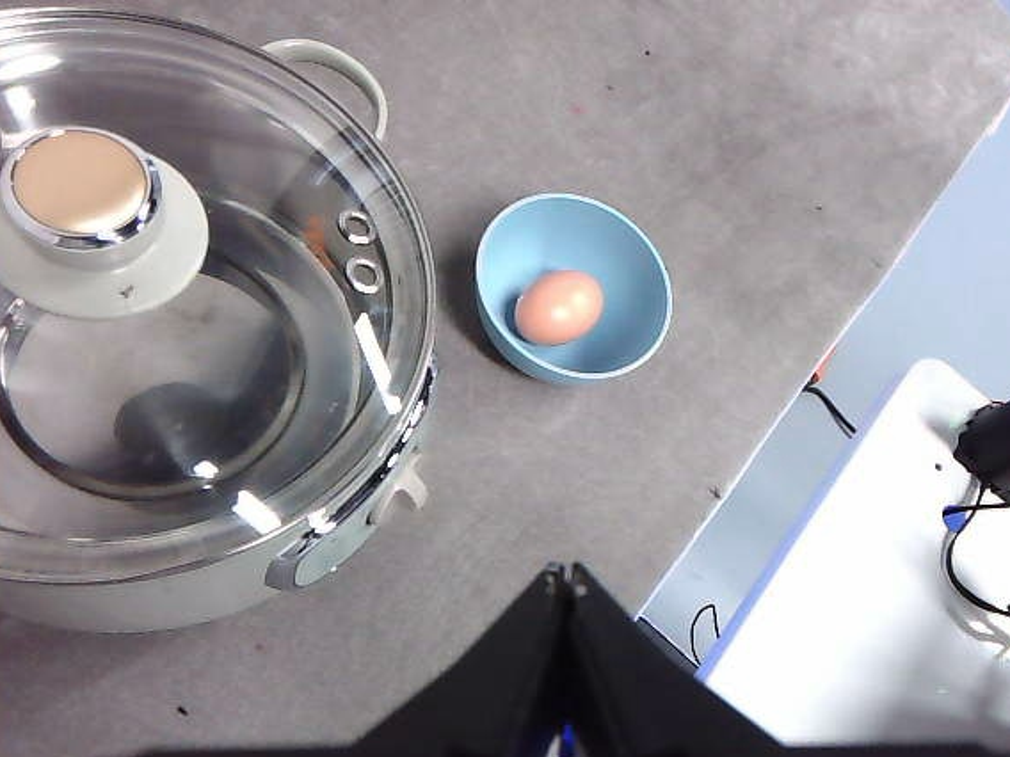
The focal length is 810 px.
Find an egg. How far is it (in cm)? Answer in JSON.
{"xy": [561, 304], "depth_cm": 47.8}
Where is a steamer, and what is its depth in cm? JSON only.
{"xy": [196, 596], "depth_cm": 32.5}
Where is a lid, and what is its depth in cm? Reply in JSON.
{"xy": [283, 354], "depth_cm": 39.6}
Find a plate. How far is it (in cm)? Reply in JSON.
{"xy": [632, 267], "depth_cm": 49.9}
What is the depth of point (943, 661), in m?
0.512
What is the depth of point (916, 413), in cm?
57.2
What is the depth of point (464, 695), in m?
0.088
